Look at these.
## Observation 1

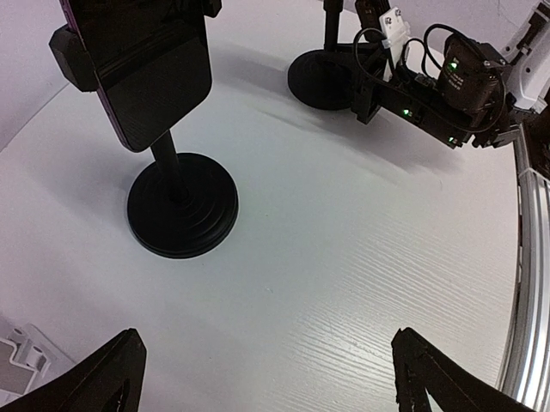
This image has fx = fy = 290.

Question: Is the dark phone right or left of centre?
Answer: Left.

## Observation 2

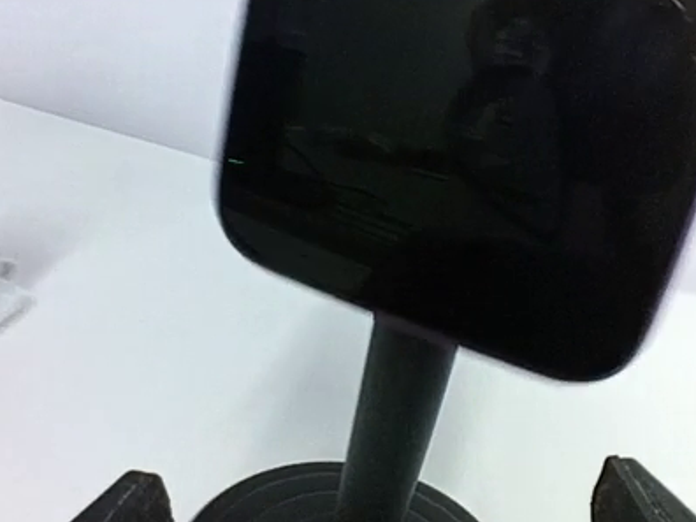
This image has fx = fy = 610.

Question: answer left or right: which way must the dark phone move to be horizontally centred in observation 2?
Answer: Left.

